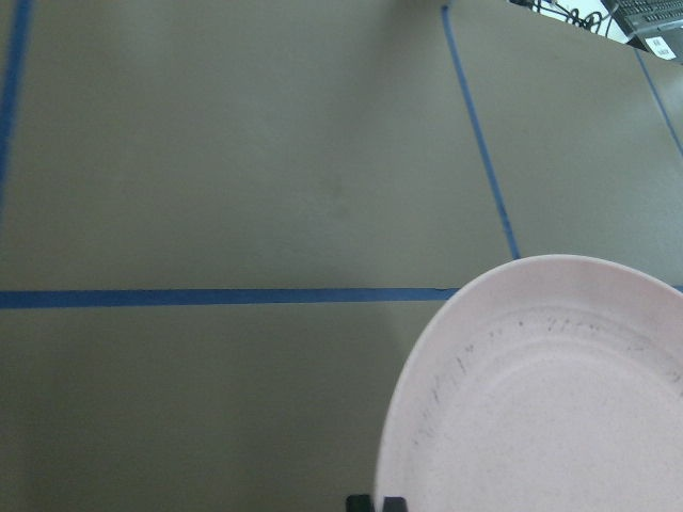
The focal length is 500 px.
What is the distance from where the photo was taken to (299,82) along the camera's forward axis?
0.41 meters

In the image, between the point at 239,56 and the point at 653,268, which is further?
the point at 653,268

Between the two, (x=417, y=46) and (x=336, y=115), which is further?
(x=417, y=46)

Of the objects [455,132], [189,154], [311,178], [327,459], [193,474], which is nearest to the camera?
[193,474]

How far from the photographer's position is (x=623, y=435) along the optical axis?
0.748ft

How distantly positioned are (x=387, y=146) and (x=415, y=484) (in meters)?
0.30

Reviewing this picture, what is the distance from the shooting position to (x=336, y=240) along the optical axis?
1.204 ft

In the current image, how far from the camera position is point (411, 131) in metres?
0.45

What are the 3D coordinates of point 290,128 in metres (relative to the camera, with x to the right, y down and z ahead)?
(-0.040, -0.102, 0.388)

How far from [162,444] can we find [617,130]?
2.036ft

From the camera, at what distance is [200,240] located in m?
0.32

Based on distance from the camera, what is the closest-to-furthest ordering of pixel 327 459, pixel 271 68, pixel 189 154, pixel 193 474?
pixel 193 474 < pixel 327 459 < pixel 189 154 < pixel 271 68

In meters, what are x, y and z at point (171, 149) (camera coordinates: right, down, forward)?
(-0.115, -0.074, 0.335)

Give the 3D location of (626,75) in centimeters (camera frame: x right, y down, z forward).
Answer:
(39.6, -25.6, 68.8)

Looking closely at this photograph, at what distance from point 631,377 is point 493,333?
0.258ft

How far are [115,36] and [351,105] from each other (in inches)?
7.35

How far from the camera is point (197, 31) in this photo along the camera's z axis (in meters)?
0.38

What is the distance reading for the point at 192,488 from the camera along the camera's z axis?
0.26 metres

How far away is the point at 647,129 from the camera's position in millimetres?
656

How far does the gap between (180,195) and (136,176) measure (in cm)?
3.0

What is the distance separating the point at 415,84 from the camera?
18.75 inches

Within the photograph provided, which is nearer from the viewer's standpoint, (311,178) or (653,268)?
(311,178)

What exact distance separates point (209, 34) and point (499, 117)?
29.8 centimetres
